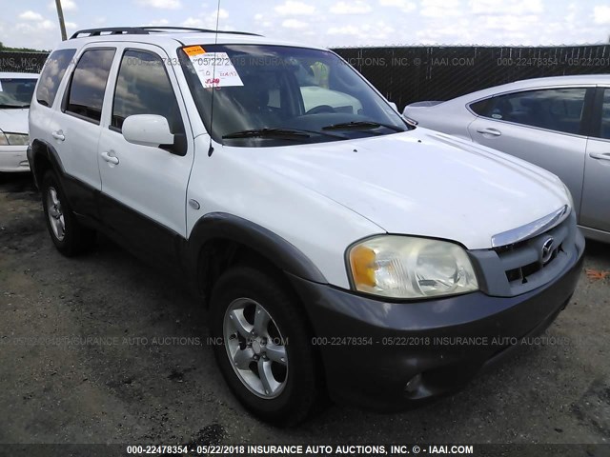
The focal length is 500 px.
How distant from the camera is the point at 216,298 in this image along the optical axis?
2455 millimetres

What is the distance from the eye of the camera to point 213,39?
3.05 metres

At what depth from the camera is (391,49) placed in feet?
34.6

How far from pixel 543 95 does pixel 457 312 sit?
343 cm

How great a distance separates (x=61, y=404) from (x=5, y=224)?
3.66 meters

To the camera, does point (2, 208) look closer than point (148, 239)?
No

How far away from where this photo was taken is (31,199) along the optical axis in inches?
255

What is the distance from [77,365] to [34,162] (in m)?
2.45

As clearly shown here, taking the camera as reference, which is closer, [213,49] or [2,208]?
[213,49]

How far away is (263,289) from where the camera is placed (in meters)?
2.11

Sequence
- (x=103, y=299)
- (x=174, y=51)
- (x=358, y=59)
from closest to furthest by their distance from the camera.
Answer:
(x=174, y=51) → (x=103, y=299) → (x=358, y=59)

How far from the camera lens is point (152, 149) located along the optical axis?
2797 mm

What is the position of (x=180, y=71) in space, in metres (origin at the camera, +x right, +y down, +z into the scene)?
(-0.69, -0.87, 2.74)

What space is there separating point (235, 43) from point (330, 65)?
2.41 feet

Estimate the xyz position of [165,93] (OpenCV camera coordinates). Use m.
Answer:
(-0.79, -0.77, 2.82)

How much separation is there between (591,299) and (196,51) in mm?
3183

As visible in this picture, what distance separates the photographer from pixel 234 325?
2.40 meters

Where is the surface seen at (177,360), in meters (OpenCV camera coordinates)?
(-0.75, 0.78, 2.93)

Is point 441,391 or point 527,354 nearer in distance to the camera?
point 441,391

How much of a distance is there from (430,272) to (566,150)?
294 centimetres

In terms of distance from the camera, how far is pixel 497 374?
2734 millimetres

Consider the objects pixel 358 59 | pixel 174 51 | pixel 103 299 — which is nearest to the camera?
pixel 174 51

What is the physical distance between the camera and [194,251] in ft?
8.29
